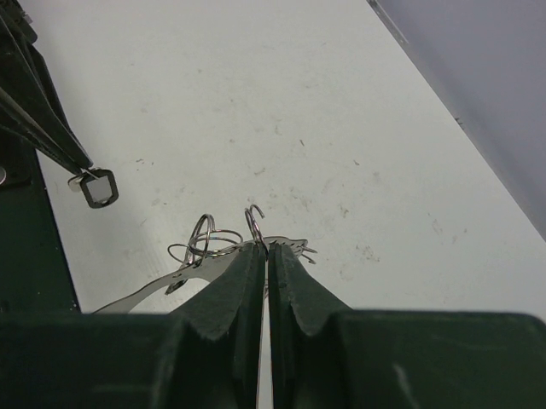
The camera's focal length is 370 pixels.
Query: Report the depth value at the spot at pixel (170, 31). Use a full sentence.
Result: Along the camera's viewing axis, the spot at pixel (170, 31) is 59.2 cm out.
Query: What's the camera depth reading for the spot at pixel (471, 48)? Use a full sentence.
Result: The z-distance from the camera to the spot at pixel (471, 48) is 69.7 cm.
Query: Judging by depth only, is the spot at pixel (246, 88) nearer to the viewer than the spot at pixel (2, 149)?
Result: Nope.
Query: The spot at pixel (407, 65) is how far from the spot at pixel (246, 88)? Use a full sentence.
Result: The direct distance between the spot at pixel (246, 88) and the spot at pixel (407, 65) works out to 38.0 cm.
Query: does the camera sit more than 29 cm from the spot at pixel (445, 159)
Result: Yep.
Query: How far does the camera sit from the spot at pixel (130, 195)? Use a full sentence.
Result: The estimated depth of the spot at pixel (130, 195) from the camera is 44.2 cm.
